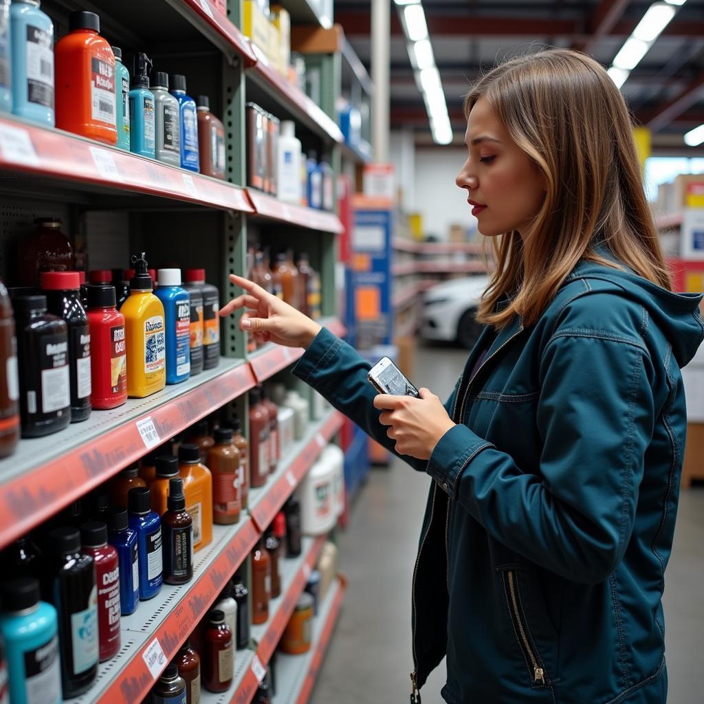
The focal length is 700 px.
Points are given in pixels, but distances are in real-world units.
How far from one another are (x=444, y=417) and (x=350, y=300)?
3366mm

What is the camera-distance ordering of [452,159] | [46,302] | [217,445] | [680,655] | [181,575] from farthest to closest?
[452,159] → [680,655] → [217,445] → [181,575] → [46,302]

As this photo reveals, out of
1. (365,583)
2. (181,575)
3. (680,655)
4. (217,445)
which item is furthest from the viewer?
(365,583)

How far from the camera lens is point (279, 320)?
1598 millimetres

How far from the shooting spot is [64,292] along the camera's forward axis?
1.12 meters

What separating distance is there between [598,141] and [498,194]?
18 centimetres

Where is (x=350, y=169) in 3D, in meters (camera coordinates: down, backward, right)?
(-1.80, -6.88, -0.01)

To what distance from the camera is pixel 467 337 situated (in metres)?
10.9

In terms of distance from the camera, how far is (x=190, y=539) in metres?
1.51

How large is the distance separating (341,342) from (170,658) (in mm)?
705

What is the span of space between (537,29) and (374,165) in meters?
4.75

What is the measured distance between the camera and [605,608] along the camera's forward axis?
44.9 inches

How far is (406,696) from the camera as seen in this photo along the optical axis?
99.4 inches

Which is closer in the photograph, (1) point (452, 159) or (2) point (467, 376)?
(2) point (467, 376)

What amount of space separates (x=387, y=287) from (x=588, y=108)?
4.85 meters

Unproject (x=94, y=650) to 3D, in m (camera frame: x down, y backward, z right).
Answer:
(0.47, -1.10, -0.40)

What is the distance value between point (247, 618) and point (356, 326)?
10.6 ft

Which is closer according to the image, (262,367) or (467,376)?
(467,376)

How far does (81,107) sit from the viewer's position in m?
1.12

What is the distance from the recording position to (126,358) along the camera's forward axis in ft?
4.52

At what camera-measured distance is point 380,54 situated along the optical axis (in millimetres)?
6934

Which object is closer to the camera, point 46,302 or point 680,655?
point 46,302

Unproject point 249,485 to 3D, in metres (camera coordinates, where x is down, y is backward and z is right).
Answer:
(0.41, -2.15, -0.31)
